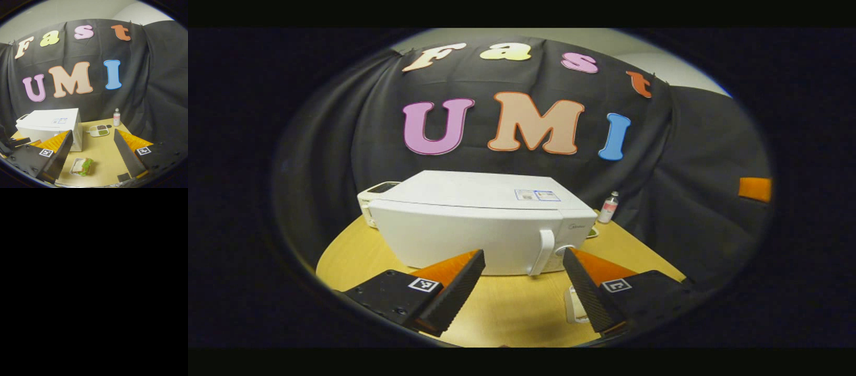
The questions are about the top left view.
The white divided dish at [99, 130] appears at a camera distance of 65 cm.
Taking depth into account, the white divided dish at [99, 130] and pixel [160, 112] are 66 cm apart.
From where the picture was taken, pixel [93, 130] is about 65 cm away.
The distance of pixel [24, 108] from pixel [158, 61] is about 161 cm.
